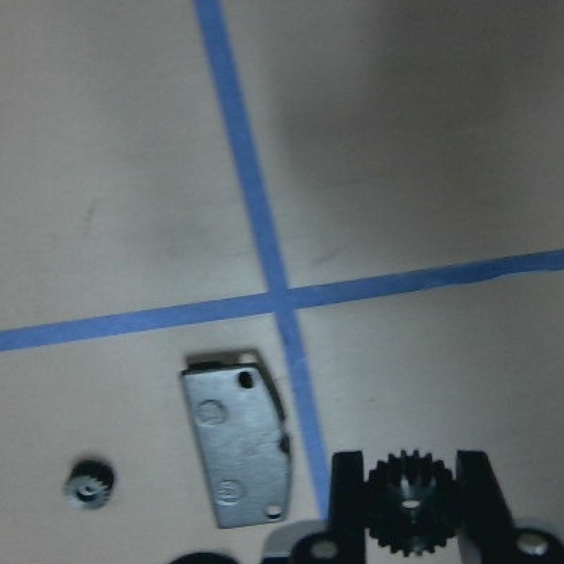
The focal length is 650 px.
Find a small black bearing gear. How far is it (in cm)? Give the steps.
Pixel: (413, 490)
Edge pixels: (412, 455), (412, 553)
Size in pixels = 553 - 455 = 98 px
Physical size ≈ 2.2 cm
Depth = focal length * physical size / size in pixels = 650 * 2.2 / 98 = 14.6 cm
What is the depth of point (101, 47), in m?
0.249
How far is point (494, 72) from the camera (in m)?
0.261
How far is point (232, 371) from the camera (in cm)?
29.1
